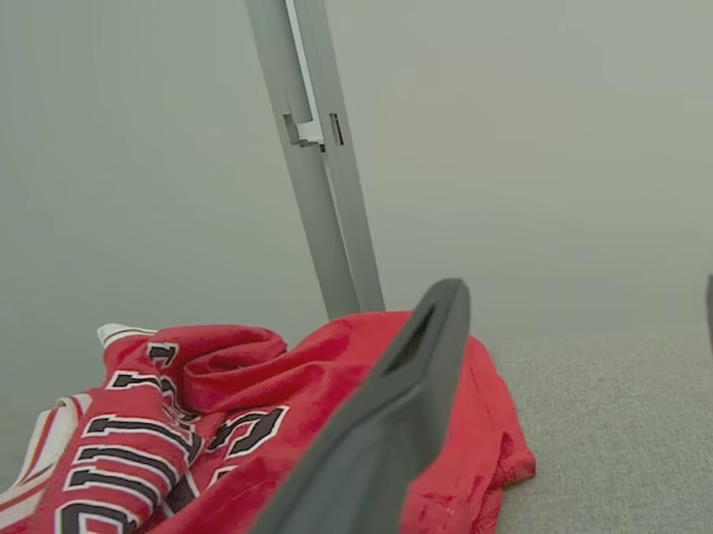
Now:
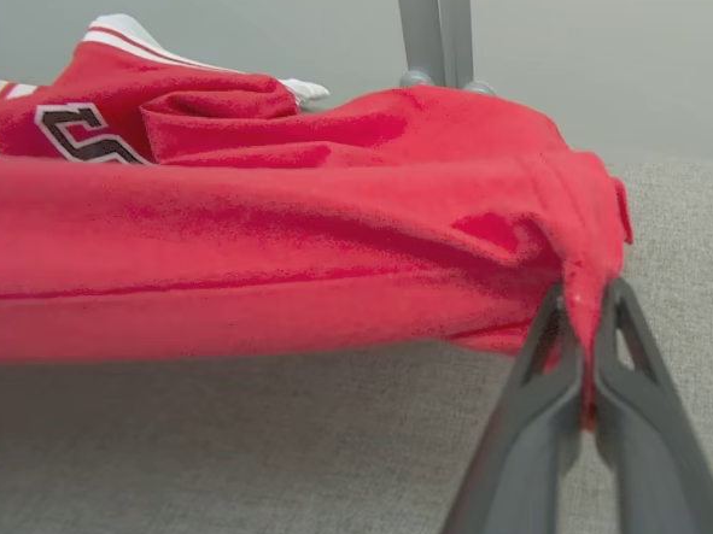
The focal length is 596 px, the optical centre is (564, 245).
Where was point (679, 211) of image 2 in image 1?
[547, 372]
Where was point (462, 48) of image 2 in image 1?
[374, 292]
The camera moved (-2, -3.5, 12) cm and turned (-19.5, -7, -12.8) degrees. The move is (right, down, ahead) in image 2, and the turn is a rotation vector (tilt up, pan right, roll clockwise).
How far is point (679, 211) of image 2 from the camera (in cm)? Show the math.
Match in image 1: (547, 372)
Lens distortion: small
Corrected for the turn = (547, 372) rotated by (19.5, 7, 12.8) degrees = (615, 170)
Disparity in x = 615 − 679 = -64 px
Pixels from centre = 615 − 564 = 51 px
Depth = (focal length × move right − pixels from centre × move ahead) ÷ disparity = (596 × (-2) − 51 × 12) ÷ (-64) = (-1192 − 612) ÷ (-64) = -1804 ÷ (-64) = 28.2 cm
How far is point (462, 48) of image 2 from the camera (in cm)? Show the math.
Match in image 1: (374, 292)
Lens distortion: small
Corrected for the turn = (374, 292) rotated by (19.5, 7, 12.8) degrees = (463, 52)
Disparity in y = 52 − 48 = 4 px, too small to triangulate
Depth by eye ≈ 61.4 cm
